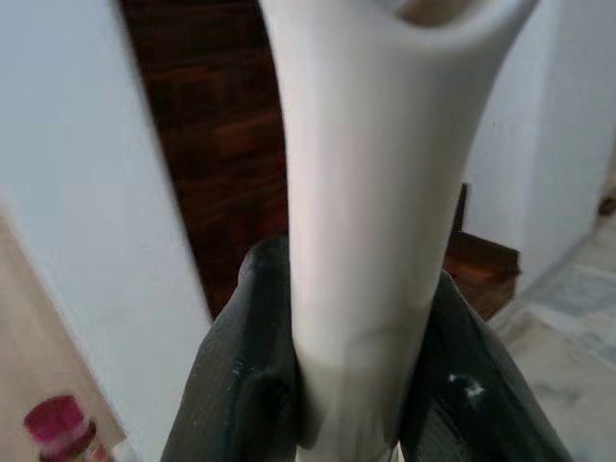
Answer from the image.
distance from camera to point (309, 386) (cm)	6.3
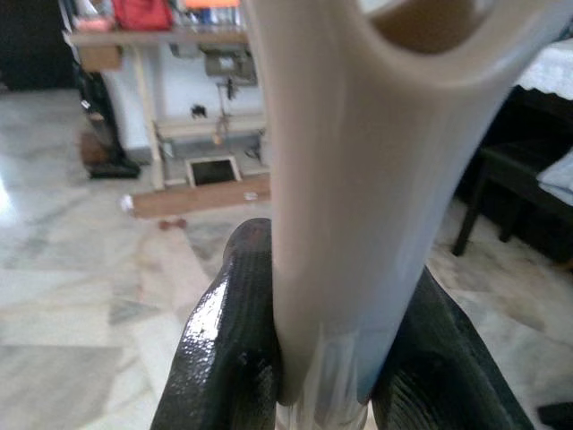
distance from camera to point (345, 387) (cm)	6.4
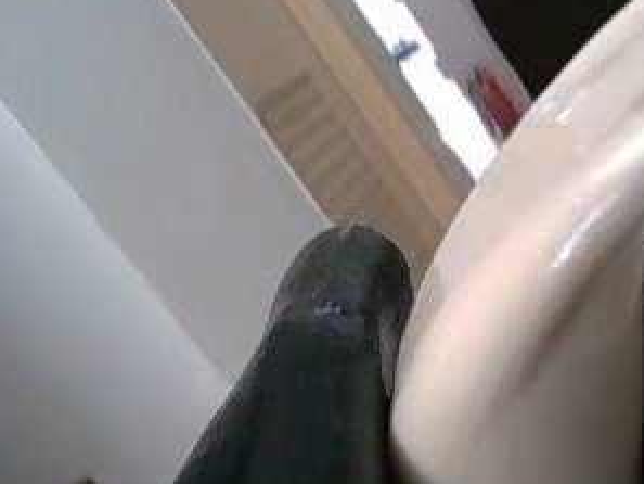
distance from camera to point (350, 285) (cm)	6.7
